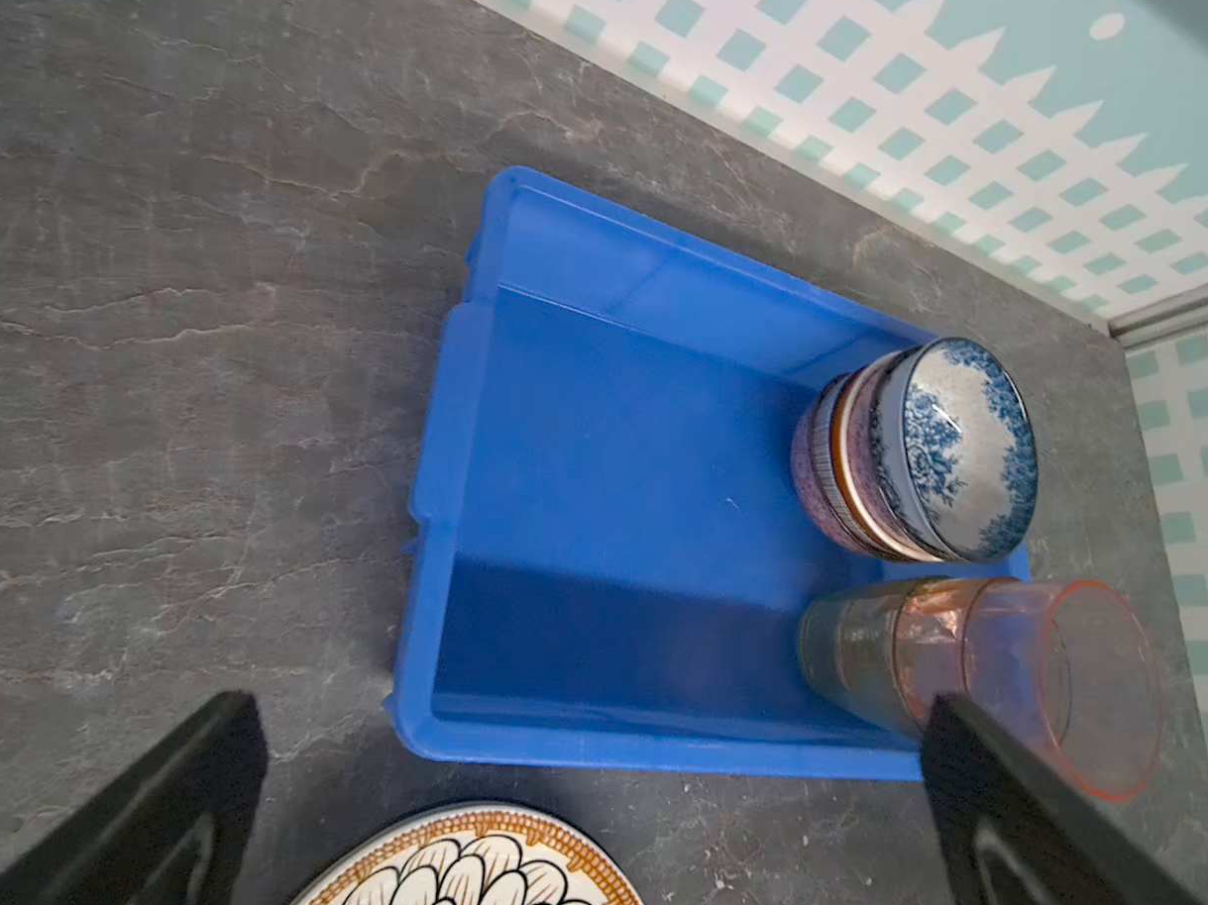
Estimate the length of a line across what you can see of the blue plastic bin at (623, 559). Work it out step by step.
Real size ≈ 24.4 cm
Edges: (673, 770), (772, 270)
Apparent size = sqrt((772 - 673)^2 + (770 - 270)^2) = 510 px
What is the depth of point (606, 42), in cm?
55.0
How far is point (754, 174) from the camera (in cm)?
55.8
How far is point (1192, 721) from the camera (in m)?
0.599
